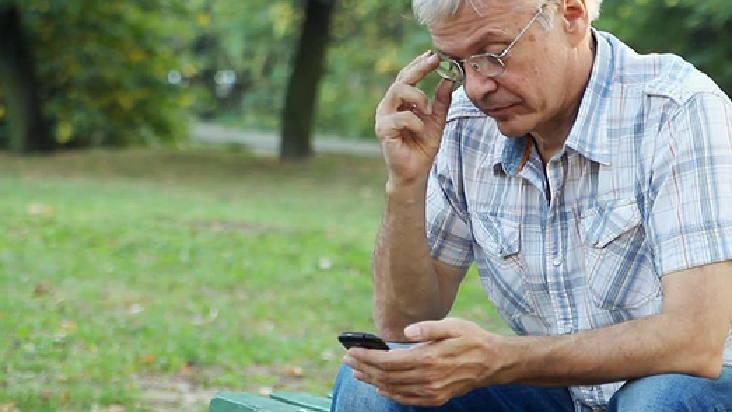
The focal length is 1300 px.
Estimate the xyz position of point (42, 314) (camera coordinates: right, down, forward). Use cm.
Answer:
(-165, 55, 659)

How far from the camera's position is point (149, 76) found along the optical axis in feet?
65.4

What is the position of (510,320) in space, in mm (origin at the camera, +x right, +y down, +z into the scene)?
(326, 258, 2948)

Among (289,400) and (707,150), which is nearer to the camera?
(707,150)

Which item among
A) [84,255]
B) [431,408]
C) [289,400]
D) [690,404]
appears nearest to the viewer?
[690,404]

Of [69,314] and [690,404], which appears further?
[69,314]

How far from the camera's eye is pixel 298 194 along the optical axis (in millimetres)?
13894

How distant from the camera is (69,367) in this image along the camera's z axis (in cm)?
555

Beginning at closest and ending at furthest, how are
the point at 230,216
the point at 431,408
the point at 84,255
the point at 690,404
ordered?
1. the point at 690,404
2. the point at 431,408
3. the point at 84,255
4. the point at 230,216

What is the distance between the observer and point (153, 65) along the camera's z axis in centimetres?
2001

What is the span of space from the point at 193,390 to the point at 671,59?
327 centimetres

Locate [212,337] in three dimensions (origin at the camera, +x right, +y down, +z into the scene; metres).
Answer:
(-0.76, 0.65, 6.39)

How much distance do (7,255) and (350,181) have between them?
7.73 m

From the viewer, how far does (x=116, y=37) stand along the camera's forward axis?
19309 mm

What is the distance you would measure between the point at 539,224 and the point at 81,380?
3129 mm

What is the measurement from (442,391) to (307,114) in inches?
586

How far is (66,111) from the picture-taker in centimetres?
1903

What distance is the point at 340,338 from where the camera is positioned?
2549 millimetres

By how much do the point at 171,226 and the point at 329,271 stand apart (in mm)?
1746

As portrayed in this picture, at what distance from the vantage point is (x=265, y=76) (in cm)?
3469

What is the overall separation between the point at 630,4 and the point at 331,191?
18.2 feet

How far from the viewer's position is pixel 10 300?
6823mm

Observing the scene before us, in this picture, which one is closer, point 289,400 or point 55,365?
point 289,400
